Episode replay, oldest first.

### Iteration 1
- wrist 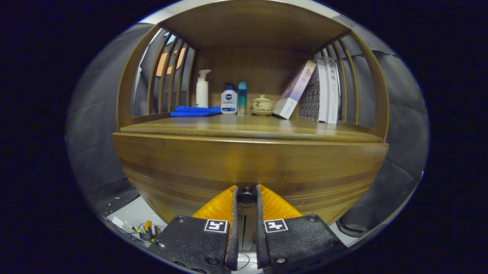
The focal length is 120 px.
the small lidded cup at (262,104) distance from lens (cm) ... 42.0

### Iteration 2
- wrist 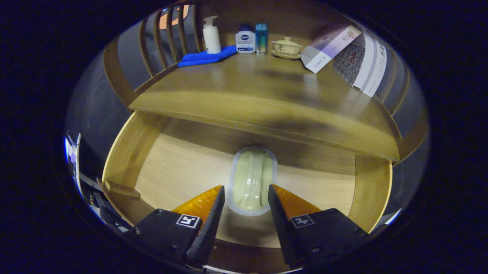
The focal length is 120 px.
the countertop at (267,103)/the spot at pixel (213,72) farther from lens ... spot at pixel (213,72)
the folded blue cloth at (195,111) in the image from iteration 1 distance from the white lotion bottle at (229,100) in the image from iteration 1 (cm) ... 15.7
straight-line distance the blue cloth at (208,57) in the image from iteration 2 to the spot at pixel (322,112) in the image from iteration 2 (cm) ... 29.4

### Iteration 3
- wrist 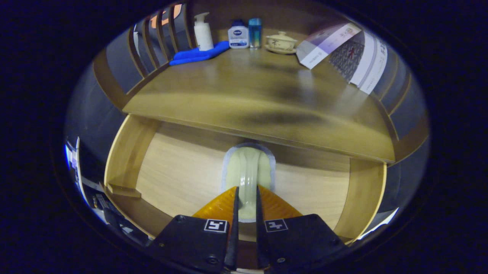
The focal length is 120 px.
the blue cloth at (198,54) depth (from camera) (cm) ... 21.1

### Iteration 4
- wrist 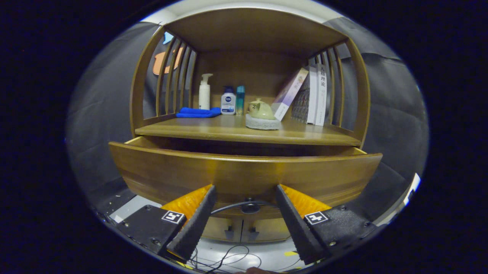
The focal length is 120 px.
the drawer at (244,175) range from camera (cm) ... 13.4
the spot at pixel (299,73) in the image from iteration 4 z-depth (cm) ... 33.1
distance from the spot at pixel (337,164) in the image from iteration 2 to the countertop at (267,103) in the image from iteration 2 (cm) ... 20.3
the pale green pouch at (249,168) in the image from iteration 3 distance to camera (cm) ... 15.1
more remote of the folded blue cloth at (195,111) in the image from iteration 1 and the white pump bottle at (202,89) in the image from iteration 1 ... white pump bottle
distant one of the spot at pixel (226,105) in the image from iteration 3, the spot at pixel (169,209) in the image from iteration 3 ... spot at pixel (169,209) in the image from iteration 3
